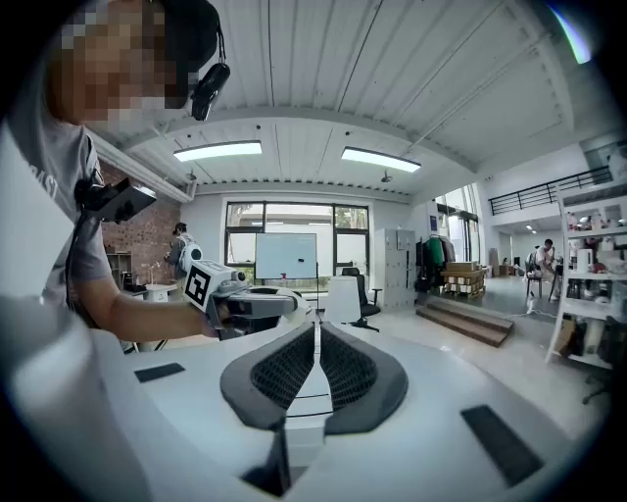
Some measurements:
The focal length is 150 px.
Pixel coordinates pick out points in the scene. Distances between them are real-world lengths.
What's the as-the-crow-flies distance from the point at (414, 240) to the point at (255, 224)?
approximately 3.76 metres
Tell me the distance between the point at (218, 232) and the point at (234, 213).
approximately 0.61 metres
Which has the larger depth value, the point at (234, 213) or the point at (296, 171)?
the point at (234, 213)
